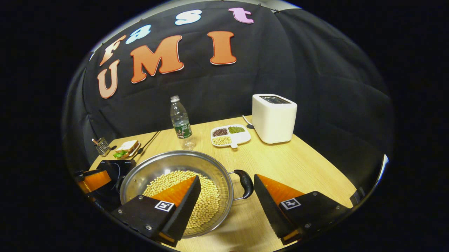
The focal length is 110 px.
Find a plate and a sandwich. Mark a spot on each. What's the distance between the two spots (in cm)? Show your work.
Plate: at (240, 137), depth ≈ 41.4 cm
Sandwich: at (130, 145), depth ≈ 37.5 cm
Offset in the image plane ≈ 50.1 cm
Depth offset = 41.4 - 37.5 = 3.9 cm
Straight-line distance = sqrt(offset in the image plane^2 + depth offset^2) = sqrt(50.1^2 + 3.9^2) = 50.3 cm
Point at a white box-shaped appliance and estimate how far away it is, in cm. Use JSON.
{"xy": [273, 109], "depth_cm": 29.7}
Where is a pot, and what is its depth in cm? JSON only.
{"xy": [176, 160], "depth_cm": 27.6}
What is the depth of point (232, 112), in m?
0.715
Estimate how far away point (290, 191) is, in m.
0.083
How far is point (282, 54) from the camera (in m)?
0.543
